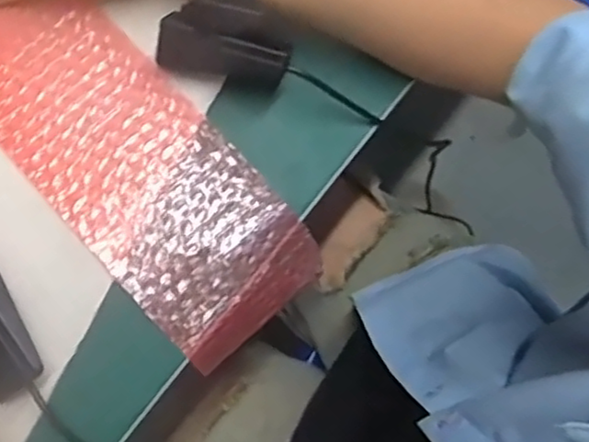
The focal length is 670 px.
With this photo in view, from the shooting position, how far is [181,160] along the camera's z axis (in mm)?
360

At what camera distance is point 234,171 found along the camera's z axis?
360 mm

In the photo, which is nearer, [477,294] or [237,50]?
[237,50]

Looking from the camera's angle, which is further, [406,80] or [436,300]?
[436,300]

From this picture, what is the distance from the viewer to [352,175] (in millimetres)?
647

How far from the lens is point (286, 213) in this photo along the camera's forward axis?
0.36 meters

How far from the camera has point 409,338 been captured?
0.53 meters

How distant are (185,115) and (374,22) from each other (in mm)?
115

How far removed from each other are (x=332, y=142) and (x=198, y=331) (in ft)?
0.43

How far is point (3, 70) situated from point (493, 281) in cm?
39.5

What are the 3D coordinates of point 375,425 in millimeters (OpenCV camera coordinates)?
(57, 147, 507)

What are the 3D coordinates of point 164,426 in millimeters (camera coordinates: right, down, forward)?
(-122, 191, 629)

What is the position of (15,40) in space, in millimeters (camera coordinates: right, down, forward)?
(-160, -103, 367)

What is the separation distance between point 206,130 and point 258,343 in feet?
1.19

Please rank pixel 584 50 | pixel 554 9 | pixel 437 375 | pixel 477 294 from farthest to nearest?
pixel 477 294 > pixel 437 375 > pixel 554 9 > pixel 584 50

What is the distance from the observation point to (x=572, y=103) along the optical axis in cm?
32.0

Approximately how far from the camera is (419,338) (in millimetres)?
533

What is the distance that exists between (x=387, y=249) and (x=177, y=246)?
28.5 cm

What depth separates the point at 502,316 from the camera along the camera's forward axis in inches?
20.85

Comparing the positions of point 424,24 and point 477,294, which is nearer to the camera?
point 424,24

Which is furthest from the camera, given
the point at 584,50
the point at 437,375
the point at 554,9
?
the point at 437,375

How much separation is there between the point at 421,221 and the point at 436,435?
0.854ft

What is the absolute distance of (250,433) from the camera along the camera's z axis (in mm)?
572
